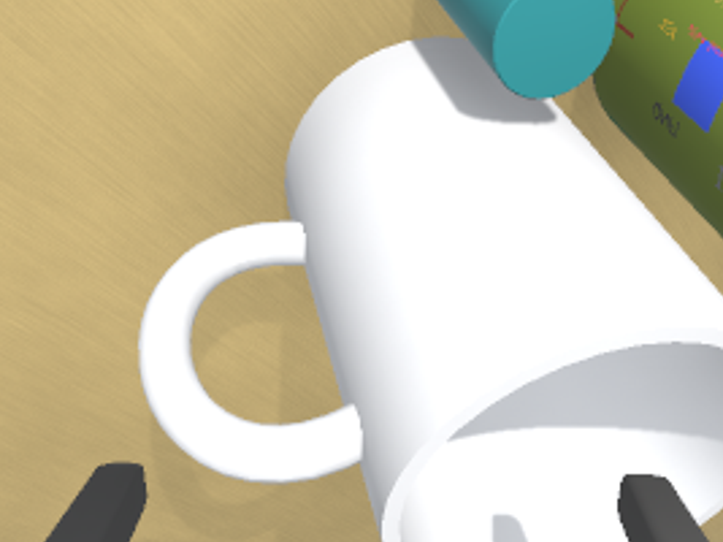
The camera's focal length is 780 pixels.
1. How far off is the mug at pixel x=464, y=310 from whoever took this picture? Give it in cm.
11.9 cm
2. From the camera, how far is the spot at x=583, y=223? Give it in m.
0.127 m
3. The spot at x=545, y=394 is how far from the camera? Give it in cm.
18.4 cm
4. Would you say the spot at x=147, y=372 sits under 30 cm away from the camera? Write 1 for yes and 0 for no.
1
